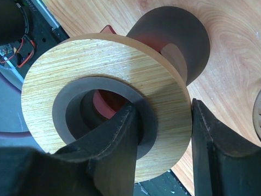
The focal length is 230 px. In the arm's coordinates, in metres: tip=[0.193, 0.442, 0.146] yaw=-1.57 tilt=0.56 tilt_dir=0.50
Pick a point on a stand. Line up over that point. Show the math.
Stand: pixel (72, 74)
Going straight down, the gripper lands at: (155, 103)
Gap right in the image ≈ -0.033 m
Gap up in the image ≈ 0.029 m
Image right, in the arm's axes = (cos(yaw), sin(yaw)) = (cos(-1.57), sin(-1.57)) = (0.001, -1.000)
Image up, in the arm's axes = (-sin(yaw), cos(yaw)) = (1.000, 0.001)
Move = gap right × image right + gap up × image up = -0.033 × (0.001, -1.000) + 0.029 × (1.000, 0.001) = (0.029, 0.033) m
Goal = tip + move = (0.193, 0.442) + (0.029, 0.033) = (0.222, 0.475) m
Distance to move = √(0.029² + 0.033²) = 0.044 m
Lined up already (within 0.02 m)? 0.044 ≥ 0.02, so no
